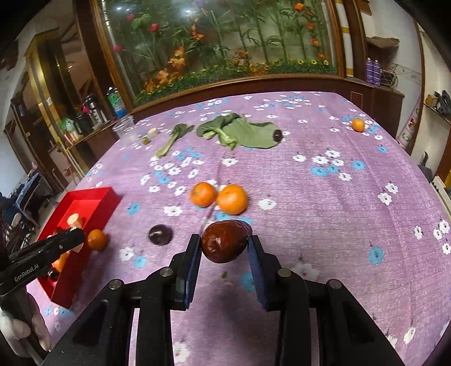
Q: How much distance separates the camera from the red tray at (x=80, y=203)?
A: 0.327m
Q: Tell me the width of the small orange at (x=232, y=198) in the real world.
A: 0.034m
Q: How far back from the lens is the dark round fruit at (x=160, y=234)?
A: 0.191m
